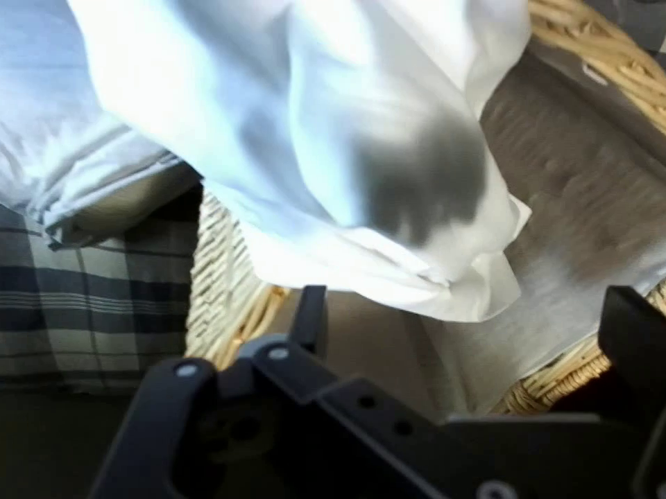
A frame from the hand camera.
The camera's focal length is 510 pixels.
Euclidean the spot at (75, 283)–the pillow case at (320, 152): 92.0 cm.
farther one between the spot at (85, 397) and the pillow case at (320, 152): The spot at (85, 397).
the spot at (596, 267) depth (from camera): 44.0 cm.
